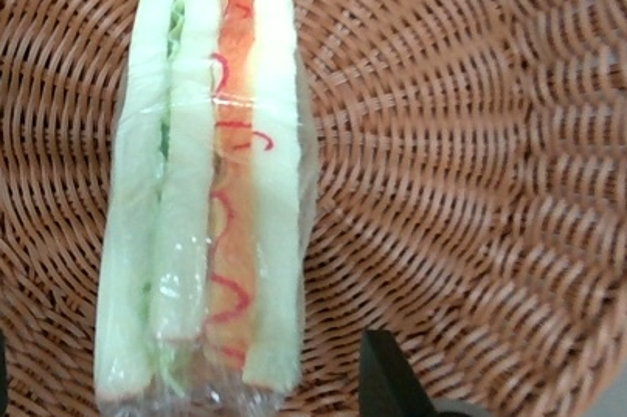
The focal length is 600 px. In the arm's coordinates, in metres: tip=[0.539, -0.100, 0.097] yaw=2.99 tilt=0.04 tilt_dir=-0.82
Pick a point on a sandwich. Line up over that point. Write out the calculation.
Sandwich: at (205, 185)
Where the gripper would land: (187, 338)
Error right in the image ≈ 0.006 m
Error up in the image ≈ 0.044 m
Image right, in the arm's axes = (cos(yaw), sin(yaw)) = (cos(2.99), sin(2.99)) = (-0.989, 0.151)
Image up, in the arm's axes = (-sin(yaw), cos(yaw)) = (-0.151, -0.989)
Move = error right × image right + error up × image up = 0.006 × (-0.989, 0.151) + 0.044 × (-0.151, -0.989) = (-0.013, -0.043) m
Target = tip + move = (0.539, -0.100) + (-0.013, -0.043) = (0.526, -0.143) m
Length of the move = √((-0.013)² + (-0.043)²) = 0.045 m
Lined up to begin with (within 0.02 m)? 0.045 ≥ 0.02, so no
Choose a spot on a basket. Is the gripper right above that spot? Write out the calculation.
Basket: at (477, 76)
Where the gripper would land: (187, 338)
Error right in the image ≈ 0.105 m
Error up in the image ≈ 0.068 m
Image right, in the arm's axes = (cos(yaw), sin(yaw)) = (cos(2.99), sin(2.99)) = (-0.989, 0.151)
Image up, in the arm's axes = (-sin(yaw), cos(yaw)) = (-0.151, -0.989)
Move = error right × image right + error up × image up = 0.105 × (-0.989, 0.151) + 0.068 × (-0.151, -0.989) = (-0.114, -0.051) m
Target = tip + move = (0.539, -0.100) + (-0.114, -0.051) = (0.425, -0.151) m
Length of the move = √((-0.114)² + (-0.051)²) = 0.125 m
Lined up (within 0.02 m)? 0.125 ≥ 0.02, so no
